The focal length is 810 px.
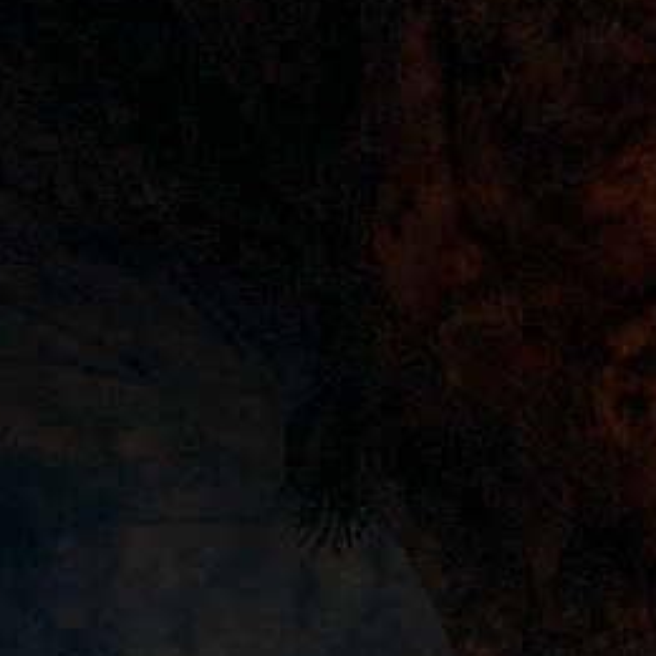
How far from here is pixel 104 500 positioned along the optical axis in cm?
791

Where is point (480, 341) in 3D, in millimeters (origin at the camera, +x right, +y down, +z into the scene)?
(426, 45, 2230)

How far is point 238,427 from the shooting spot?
23.7ft

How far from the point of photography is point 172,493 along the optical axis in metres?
8.04

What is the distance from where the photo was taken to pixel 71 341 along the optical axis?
6330mm

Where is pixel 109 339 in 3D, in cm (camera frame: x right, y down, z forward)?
(-150, 16, 629)

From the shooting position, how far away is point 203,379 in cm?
669

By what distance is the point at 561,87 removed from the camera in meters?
1.67

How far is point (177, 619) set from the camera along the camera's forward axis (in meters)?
8.27

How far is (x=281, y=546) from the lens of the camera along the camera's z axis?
8102mm

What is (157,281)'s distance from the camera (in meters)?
5.61

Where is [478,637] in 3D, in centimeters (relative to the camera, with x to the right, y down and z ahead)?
(68, 142, 347)

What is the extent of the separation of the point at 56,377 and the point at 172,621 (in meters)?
3.10

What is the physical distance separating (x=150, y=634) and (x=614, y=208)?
25.6 ft
